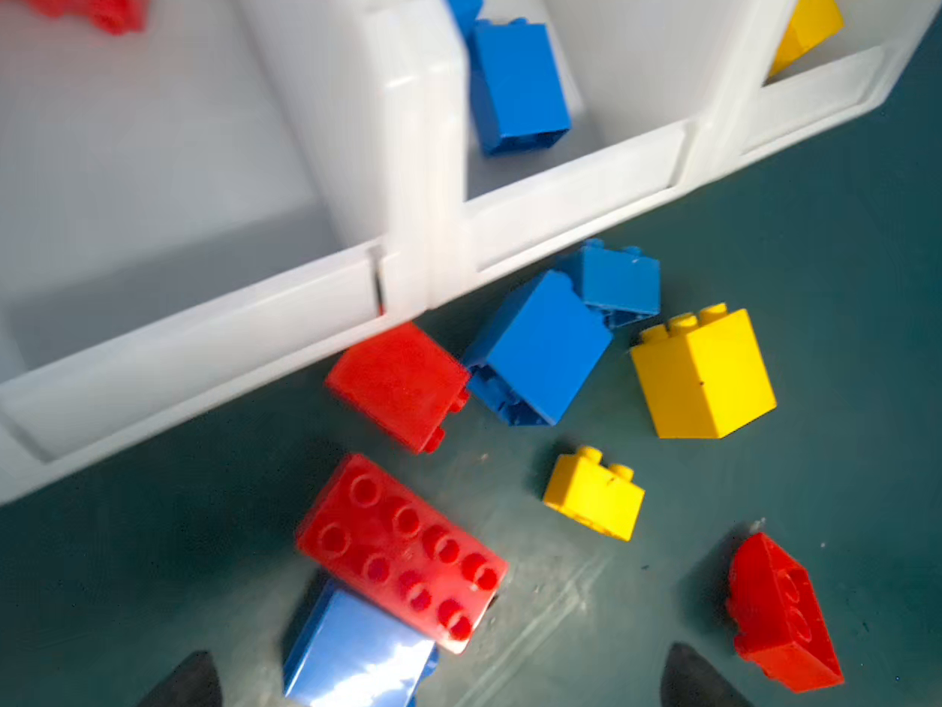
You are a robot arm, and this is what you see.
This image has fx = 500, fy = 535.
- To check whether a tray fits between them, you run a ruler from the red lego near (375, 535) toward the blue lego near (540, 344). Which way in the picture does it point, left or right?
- right
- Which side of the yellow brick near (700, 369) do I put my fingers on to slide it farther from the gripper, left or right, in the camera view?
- left
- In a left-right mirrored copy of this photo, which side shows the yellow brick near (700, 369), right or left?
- left
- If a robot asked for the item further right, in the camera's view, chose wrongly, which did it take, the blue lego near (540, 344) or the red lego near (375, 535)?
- the red lego
